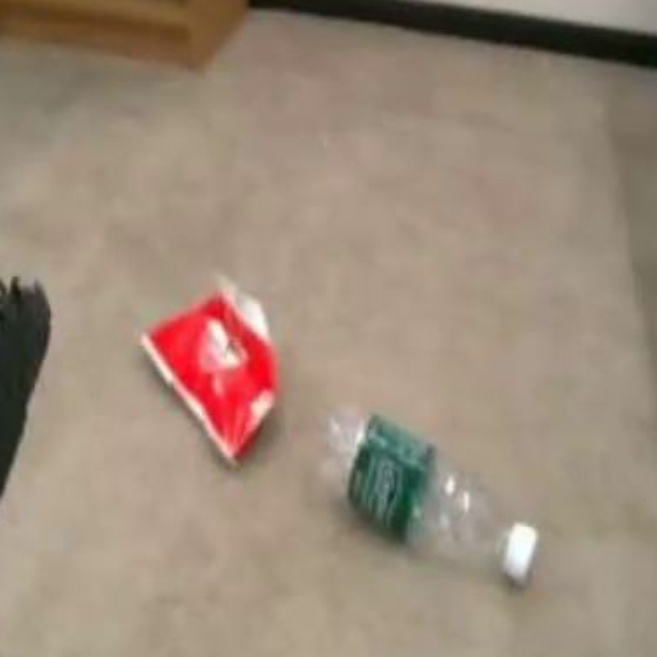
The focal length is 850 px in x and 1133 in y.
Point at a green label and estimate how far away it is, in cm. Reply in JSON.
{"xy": [393, 459], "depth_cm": 65.9}
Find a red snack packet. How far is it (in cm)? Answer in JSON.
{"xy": [214, 355], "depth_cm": 77.4}
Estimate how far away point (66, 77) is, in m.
1.35
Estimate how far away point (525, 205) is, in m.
1.13
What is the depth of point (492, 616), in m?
0.63
